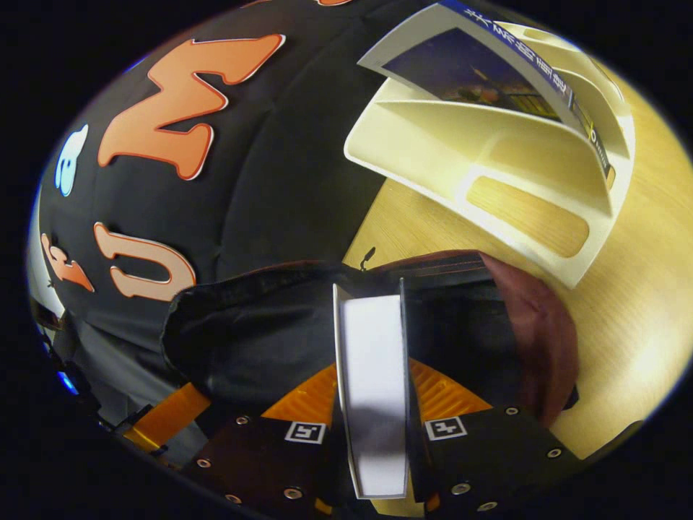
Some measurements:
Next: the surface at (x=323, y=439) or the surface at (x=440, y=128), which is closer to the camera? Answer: The surface at (x=323, y=439), by the look of it.
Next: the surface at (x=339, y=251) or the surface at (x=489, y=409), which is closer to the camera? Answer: The surface at (x=489, y=409), by the look of it.
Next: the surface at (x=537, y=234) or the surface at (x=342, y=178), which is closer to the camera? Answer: The surface at (x=537, y=234), by the look of it.
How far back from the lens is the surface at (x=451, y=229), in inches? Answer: It's about 12.0 inches away.
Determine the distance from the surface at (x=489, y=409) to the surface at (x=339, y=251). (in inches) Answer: Straight line: 22.5 inches.
